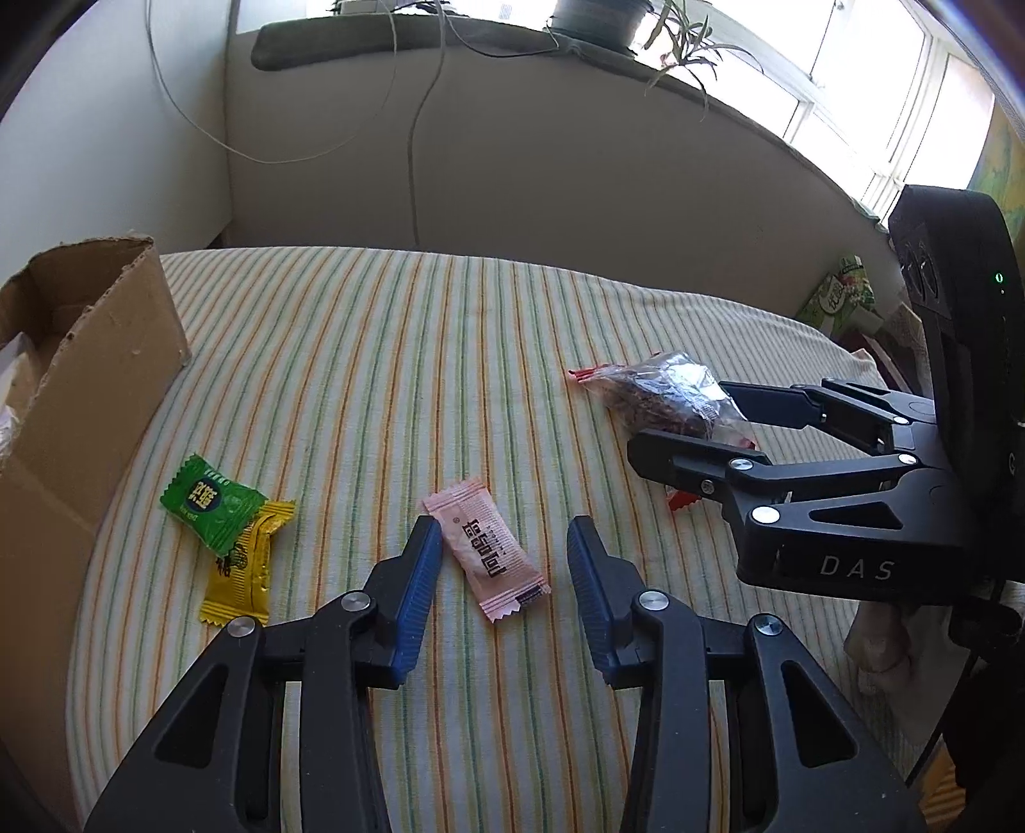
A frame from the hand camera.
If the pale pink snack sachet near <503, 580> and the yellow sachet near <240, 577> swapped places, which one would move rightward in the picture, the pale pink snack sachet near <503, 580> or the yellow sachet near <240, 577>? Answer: The yellow sachet
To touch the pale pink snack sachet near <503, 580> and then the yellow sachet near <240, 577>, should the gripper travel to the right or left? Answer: Left
